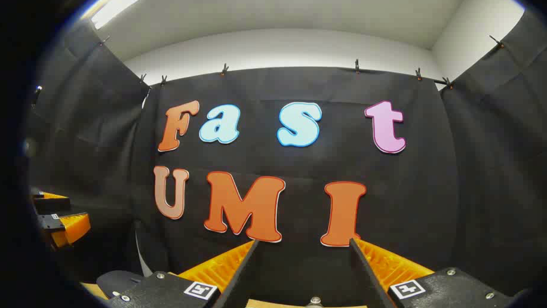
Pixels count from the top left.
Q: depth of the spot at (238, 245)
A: About 72.9 cm
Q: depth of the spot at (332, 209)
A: About 69.1 cm
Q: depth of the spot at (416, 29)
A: About 136.1 cm
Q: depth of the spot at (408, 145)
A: About 69.1 cm
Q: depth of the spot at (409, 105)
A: About 74.9 cm
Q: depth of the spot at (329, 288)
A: About 58.7 cm
